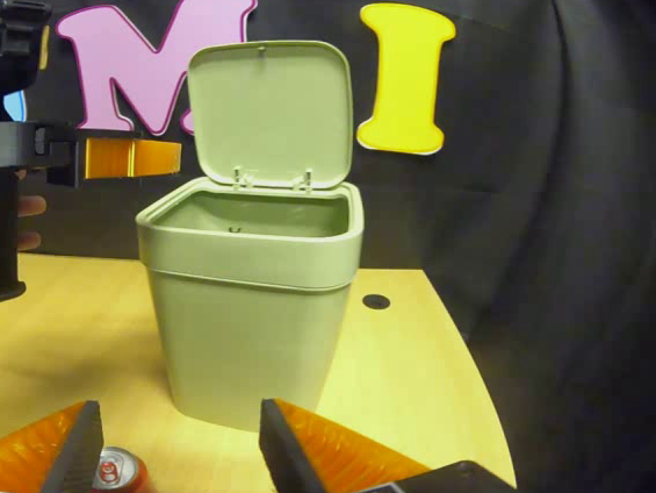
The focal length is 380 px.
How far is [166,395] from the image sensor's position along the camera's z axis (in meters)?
0.41

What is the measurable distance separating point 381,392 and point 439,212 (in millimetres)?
408

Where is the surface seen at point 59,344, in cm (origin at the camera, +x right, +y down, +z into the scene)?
(-40.9, 18.5, 45.8)

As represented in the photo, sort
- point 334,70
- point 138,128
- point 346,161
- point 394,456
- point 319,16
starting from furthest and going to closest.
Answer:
point 138,128, point 319,16, point 346,161, point 334,70, point 394,456

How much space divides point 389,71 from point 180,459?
2.215 ft

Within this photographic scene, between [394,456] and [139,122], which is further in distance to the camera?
[139,122]

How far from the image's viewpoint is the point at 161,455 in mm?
323

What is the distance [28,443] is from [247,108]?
0.42 m

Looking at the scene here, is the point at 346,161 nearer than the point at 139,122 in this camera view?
Yes

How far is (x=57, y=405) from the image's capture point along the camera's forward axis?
346 millimetres

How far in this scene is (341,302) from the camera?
32.1 centimetres

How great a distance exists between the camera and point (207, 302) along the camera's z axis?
1.010ft

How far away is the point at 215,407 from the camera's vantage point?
372mm

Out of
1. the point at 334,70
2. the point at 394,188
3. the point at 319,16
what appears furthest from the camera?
the point at 394,188

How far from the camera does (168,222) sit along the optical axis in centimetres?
37.8

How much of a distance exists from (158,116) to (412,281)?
0.62m

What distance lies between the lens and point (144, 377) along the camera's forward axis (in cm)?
43.8

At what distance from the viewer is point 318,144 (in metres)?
0.43

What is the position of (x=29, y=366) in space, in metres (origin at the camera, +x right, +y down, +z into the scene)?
(-0.420, 0.212, 0.392)

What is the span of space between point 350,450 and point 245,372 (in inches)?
10.01

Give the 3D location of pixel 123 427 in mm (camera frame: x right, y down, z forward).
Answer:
(-220, 250, 346)

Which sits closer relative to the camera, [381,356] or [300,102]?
[300,102]

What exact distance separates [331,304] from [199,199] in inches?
9.71
